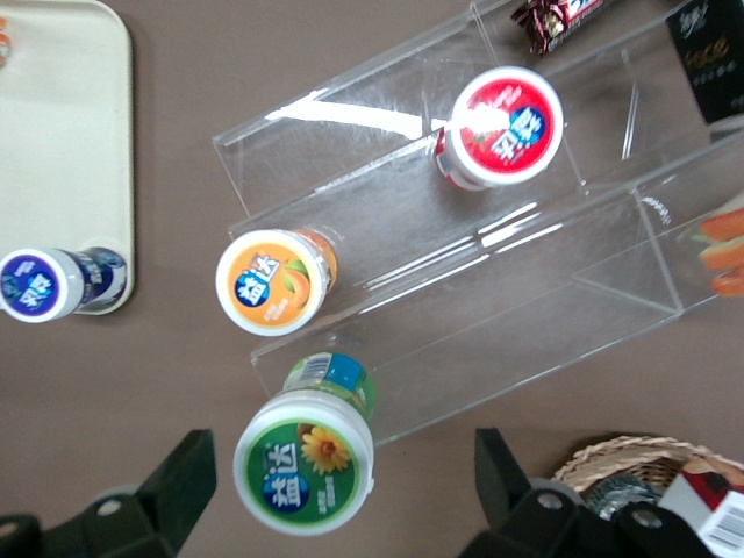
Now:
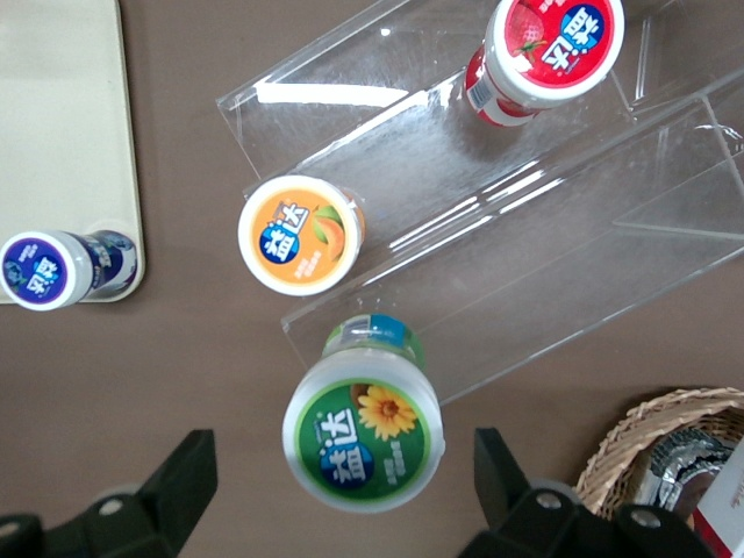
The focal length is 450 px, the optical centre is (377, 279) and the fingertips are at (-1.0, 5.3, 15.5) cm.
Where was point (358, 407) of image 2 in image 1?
[301, 443]
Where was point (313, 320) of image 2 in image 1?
[279, 354]
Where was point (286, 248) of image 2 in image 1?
[258, 293]
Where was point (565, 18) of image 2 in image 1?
[513, 115]
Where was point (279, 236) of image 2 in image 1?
[252, 283]
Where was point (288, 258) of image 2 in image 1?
[259, 302]
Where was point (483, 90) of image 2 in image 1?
[446, 161]
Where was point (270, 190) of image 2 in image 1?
[247, 242]
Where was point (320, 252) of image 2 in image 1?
[287, 300]
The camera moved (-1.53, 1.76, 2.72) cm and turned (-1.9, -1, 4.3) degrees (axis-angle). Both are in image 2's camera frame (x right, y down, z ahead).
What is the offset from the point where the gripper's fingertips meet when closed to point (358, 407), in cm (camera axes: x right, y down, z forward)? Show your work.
Same point in image 1: (301, 443)
Lens distortion: small
With the camera's turn undone = (301, 443) rotated by (1.9, 1, -4.3) degrees = (322, 431)
Parallax in x = 322 − 358 = -36 px
Pixels from centre = 322 − 377 = -55 px
Depth = (focal length × move right − pixels from centre × move ahead) / parallax = (450 × (-1.53) − (-55) × 2.72) / (-36) = (-688.5 − (-149.6)) / (-36) = -538.9 / (-36) = 15.0 cm
Right of the camera = (x − centre x) × depth / focal length = (358 − 377) × 15.0 / 450 = -0.6 cm
Down from the camera = (y − centre y) × depth / focal length = (407 − 279) × 15.0 / 450 = 4.3 cm
From the fingertips = (right, down, depth) − fingertips = (-0.6, 4.3, 15.0) − (-1.0, 5.3, 15.5) = (0.4, -1.0, -0.5) cm
Would closing now pinch that exact spot? maybe
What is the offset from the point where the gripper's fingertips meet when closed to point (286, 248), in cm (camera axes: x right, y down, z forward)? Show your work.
Same point in image 1: (258, 293)
Lens distortion: small
With the camera's turn undone = (258, 293) rotated by (1.9, 1, -4.3) degrees = (267, 287)
Parallax in y = 287 − 248 = 39 px
Pixels from centre = 287 − 279 = 8 px
Depth = (focal length × move down − pixels from centre × move ahead) / parallax = (450 × 1.76 − 8 × 2.72) / 39 = (792 − 21.76) / 39 = 770.24 / 39 = 19.7 cm
Right of the camera = (x − centre x) × depth / focal length = (286 − 377) × 19.7 / 450 = -4.0 cm
Down from the camera = (y − centre y) × depth / focal length = (248 − 279) × 19.7 / 450 = -1.4 cm
From the fingertips = (right, down, depth) − fingertips = (-4.0, -1.4, 19.7) − (-1.0, 5.3, 15.5) = (-3.0, -6.7, 4.2) cm
Would closing now pinch that exact spot? no
